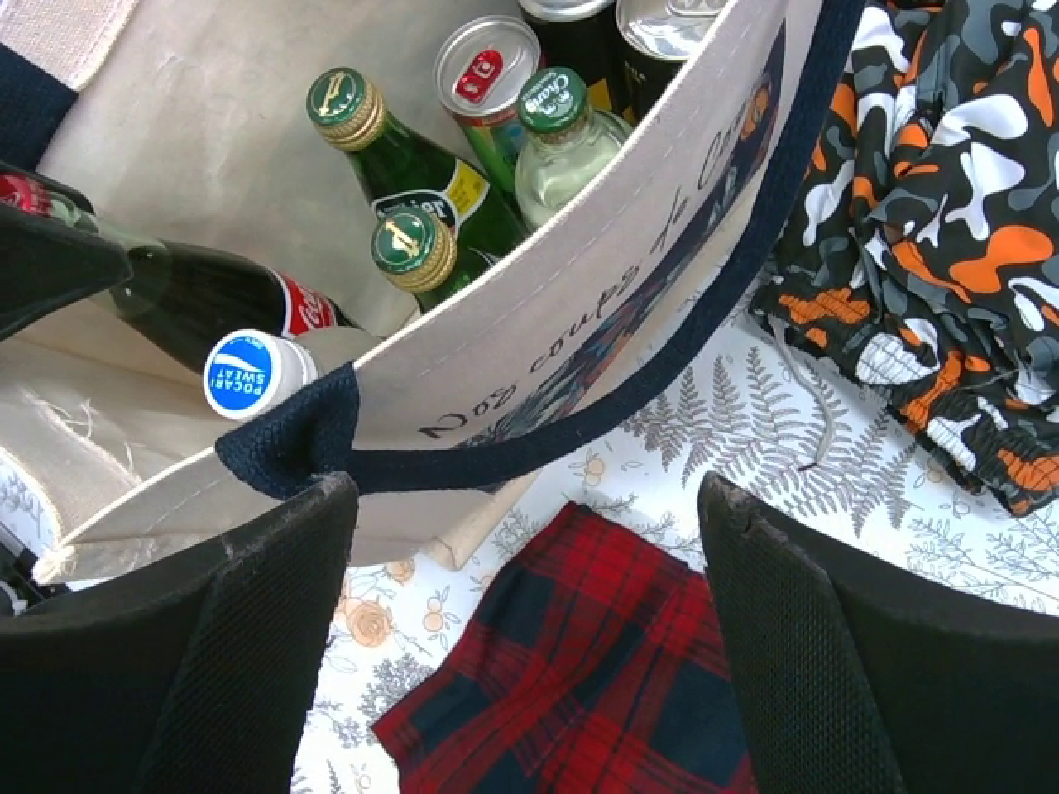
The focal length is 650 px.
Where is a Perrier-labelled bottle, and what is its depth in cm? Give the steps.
Location: (402, 169)
Opposite edges: (375, 213), (433, 142)
Span in the image = sqrt((433 - 375)^2 + (213 - 142)^2) = 92 px
True span ≈ 4.1 cm
Distance = focal length * true span / span in the image = 650 * 4.1 / 92 = 29.0 cm
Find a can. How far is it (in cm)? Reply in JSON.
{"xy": [490, 57], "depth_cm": 29.1}
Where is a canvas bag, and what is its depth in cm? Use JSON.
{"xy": [550, 331], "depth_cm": 19.4}
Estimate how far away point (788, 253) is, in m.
0.336
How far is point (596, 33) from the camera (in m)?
0.281
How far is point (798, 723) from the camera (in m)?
0.093
